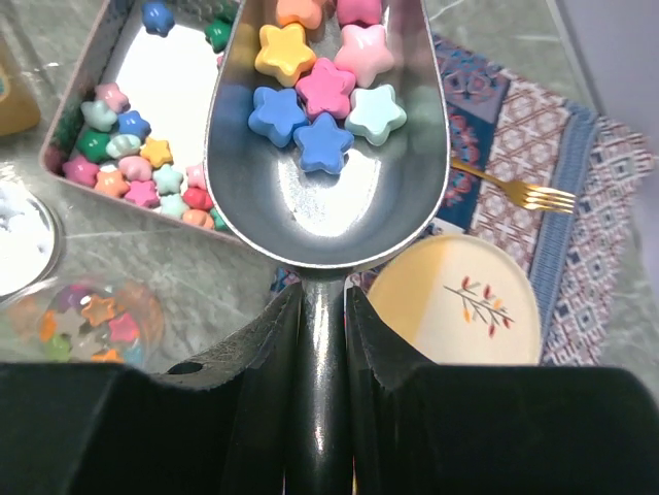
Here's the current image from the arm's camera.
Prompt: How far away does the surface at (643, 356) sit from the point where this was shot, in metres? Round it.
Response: Relative to the camera, the surface at (643, 356) sits at a depth of 0.49 metres.

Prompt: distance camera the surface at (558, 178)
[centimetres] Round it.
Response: Looking through the camera, the surface at (558, 178) is about 45 centimetres away.

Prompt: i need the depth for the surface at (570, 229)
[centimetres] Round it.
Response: The surface at (570, 229) appears at a camera distance of 46 centimetres.

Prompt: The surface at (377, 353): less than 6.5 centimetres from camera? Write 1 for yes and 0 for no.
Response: 0

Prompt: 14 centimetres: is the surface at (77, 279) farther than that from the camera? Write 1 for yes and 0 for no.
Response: 1

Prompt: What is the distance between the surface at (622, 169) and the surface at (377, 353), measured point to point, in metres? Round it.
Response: Measured in 3D, the distance from the surface at (622, 169) to the surface at (377, 353) is 0.53 metres.

